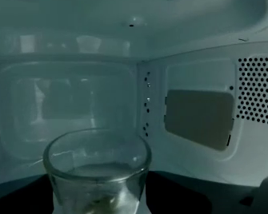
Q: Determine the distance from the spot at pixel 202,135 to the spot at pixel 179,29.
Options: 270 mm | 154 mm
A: 154 mm
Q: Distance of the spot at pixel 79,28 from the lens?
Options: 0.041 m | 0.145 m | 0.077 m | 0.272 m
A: 0.145 m
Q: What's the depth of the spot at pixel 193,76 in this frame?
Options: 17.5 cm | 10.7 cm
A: 17.5 cm
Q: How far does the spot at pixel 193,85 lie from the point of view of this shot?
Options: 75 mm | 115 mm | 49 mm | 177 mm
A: 177 mm
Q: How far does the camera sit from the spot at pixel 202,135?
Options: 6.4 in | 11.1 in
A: 6.4 in
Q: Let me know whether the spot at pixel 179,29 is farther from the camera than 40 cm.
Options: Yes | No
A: No
